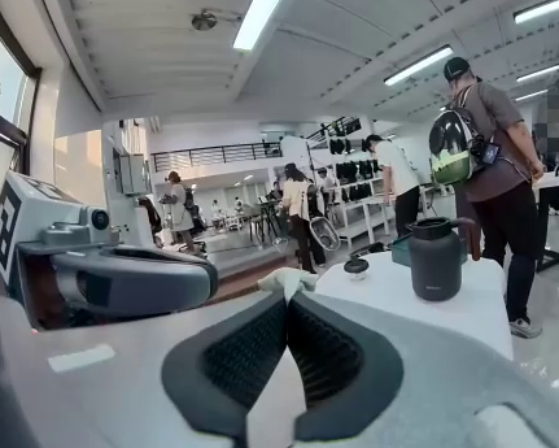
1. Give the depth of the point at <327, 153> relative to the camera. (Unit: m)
Roughly 3.08 m.
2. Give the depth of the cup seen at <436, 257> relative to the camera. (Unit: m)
Roughly 0.38 m.
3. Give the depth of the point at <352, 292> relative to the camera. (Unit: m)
Roughly 0.60 m.
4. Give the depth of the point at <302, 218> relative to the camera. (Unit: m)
Roughly 2.48 m.
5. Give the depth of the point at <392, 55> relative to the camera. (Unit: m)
Roughly 1.93 m.
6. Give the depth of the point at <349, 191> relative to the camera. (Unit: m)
Roughly 3.06 m.
